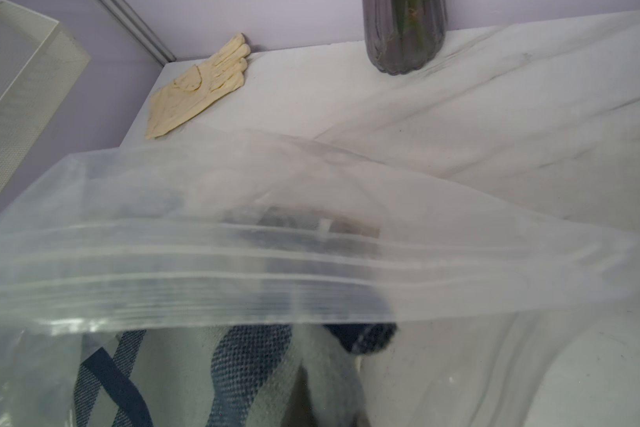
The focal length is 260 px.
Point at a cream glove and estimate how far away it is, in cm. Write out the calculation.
Position in the image: (213, 78)
Edges: (147, 125), (249, 52)
Apparent size = sqrt((249 - 147)^2 + (125 - 52)^2) = 125 px
Actual size: about 26.2 cm
Distance from the camera = focal length * actual size / apparent size = 260 * 26.2 / 125 = 54.5 cm
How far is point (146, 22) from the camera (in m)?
0.587
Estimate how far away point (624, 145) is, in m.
0.243
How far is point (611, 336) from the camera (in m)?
0.202
